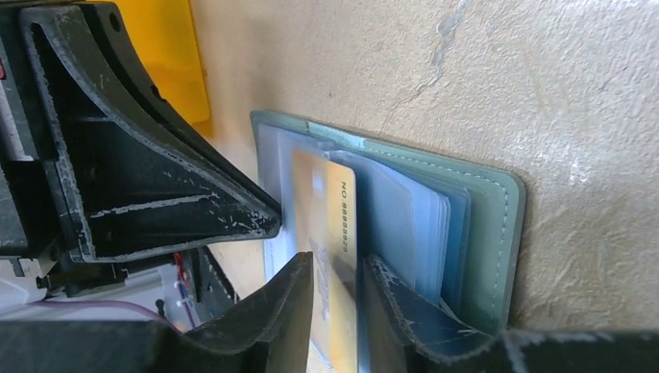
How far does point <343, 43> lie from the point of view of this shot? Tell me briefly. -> Seen from the camera, point <343, 43> lies at a depth of 14.5 cm.
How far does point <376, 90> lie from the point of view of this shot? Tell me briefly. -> Seen from the camera, point <376, 90> lies at a depth of 13.5 cm.
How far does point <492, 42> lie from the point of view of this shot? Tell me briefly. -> Seen from the camera, point <492, 42> lies at a depth of 9.4 cm.
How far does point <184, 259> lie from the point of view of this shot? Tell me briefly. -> Seen from the camera, point <184, 259> lies at a depth of 48.3 cm.
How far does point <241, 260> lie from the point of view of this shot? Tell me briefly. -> Seen from the camera, point <241, 260> lies at a depth of 32.4 cm.
